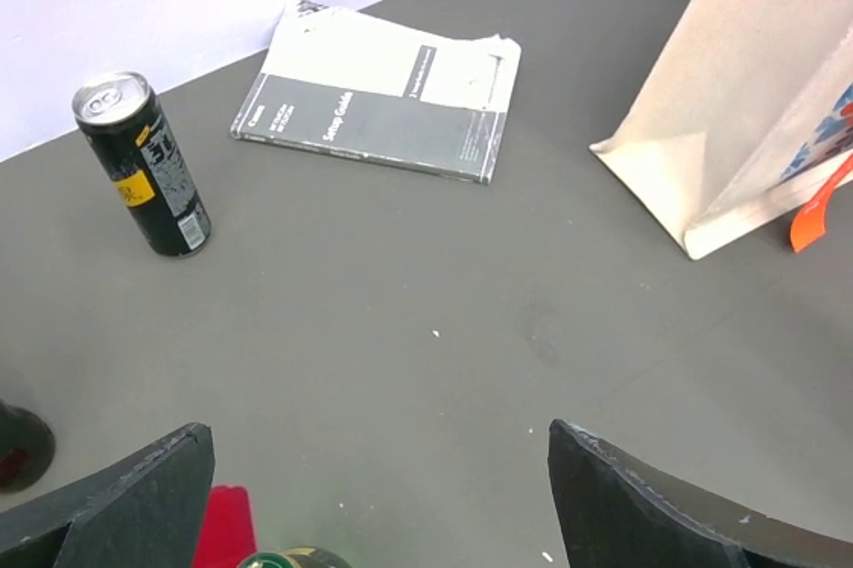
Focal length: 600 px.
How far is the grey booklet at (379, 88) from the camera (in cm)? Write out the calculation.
Actual size ≈ 25.4 cm
Opposite edges: (262, 67), (505, 112)
Size in the image = √((505 − 262)² + (112 − 67)²) = 247 px
Depth = focal length × actual size ÷ size in the image = 600 × 25.4 ÷ 247 = 61.7 cm
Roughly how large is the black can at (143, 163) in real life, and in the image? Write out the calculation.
Actual size ≈ 14.7 cm
Opposite edges: (100, 77), (189, 254)
Size in the image = √((189 − 100)² + (254 − 77)²) = 198 px
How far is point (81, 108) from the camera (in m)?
0.400
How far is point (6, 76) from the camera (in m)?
0.529
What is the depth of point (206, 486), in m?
0.145
